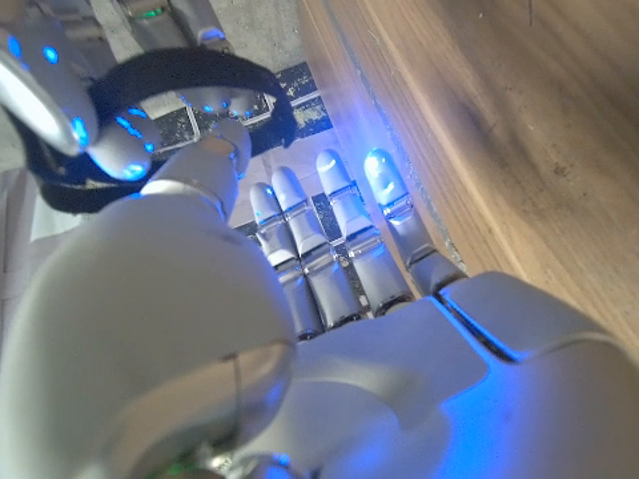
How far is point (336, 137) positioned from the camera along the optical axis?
709mm

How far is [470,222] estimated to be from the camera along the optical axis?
0.826 ft

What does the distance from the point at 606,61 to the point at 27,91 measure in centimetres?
19.7

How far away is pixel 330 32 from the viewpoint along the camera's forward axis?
1.609ft

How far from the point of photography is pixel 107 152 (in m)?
0.09

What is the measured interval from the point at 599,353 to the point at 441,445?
1.47 inches

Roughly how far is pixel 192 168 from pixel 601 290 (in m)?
0.20

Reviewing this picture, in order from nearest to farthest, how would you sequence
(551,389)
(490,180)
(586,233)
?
(551,389)
(586,233)
(490,180)

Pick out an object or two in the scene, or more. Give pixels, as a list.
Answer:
- velcro strap (163,99)

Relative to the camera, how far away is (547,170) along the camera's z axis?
0.16 metres

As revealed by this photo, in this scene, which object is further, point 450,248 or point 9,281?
point 9,281

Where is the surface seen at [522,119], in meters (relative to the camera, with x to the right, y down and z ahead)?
(0.120, -0.065, 0.167)

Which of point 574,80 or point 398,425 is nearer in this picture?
point 398,425

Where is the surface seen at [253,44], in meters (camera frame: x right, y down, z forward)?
(-0.157, -0.438, 0.755)

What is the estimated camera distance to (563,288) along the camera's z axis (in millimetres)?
171

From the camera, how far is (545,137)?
0.511 ft

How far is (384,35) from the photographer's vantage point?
0.31 metres

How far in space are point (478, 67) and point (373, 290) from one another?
0.547ft
